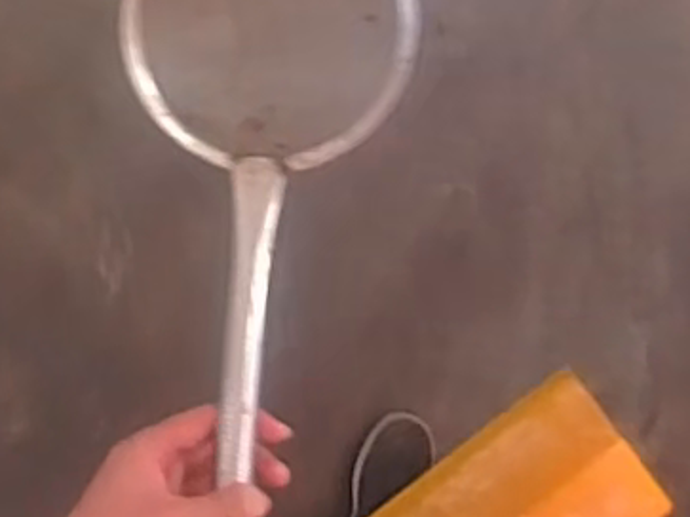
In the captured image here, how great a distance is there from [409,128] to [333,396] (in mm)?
394

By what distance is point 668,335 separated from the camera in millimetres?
1710

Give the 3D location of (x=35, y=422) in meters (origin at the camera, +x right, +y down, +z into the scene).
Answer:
(-0.435, 0.231, 1.564)

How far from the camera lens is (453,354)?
5.396 feet

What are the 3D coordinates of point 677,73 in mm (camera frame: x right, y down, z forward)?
(472, -263, 1743)

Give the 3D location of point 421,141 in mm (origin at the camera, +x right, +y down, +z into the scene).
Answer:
(103, -163, 1650)

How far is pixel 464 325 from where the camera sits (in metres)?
1.653

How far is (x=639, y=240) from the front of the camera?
5.693 ft

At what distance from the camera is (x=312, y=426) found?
5.410ft

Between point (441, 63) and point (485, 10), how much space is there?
11.2 centimetres

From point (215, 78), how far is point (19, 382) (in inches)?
39.58

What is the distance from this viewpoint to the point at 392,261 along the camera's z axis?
1.652 m

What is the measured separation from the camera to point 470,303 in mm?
1657

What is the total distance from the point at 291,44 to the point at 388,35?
56 millimetres

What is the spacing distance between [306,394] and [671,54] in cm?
71.9

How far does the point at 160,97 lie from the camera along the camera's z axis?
65.2 centimetres

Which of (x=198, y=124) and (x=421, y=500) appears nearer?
(x=198, y=124)

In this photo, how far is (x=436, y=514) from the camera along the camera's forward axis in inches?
28.60

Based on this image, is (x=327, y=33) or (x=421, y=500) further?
(x=421, y=500)

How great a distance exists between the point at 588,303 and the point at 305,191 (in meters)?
0.434
